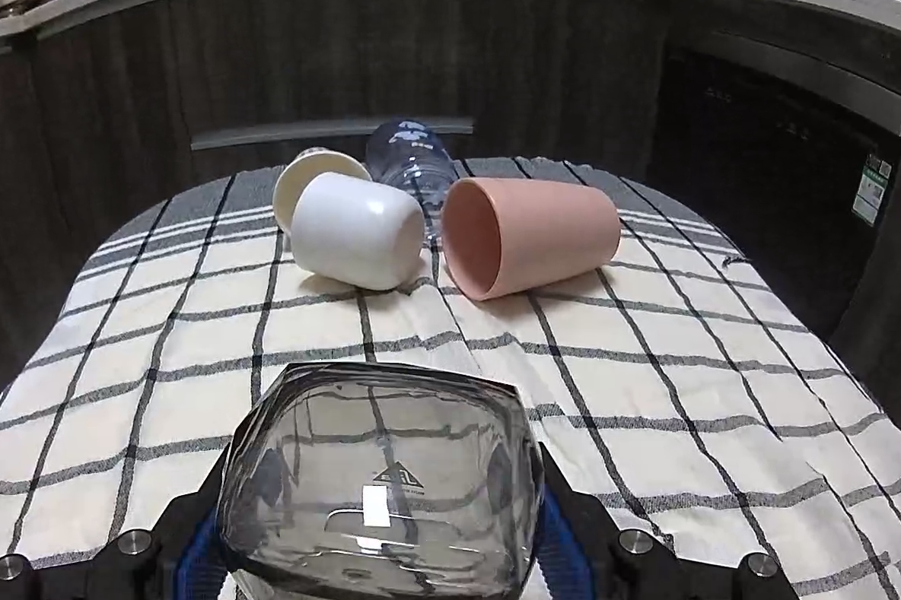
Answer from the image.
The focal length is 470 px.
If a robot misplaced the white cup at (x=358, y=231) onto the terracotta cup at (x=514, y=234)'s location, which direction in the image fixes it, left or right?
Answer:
Left.
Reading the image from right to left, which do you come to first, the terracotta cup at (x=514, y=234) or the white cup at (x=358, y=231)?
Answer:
The terracotta cup.
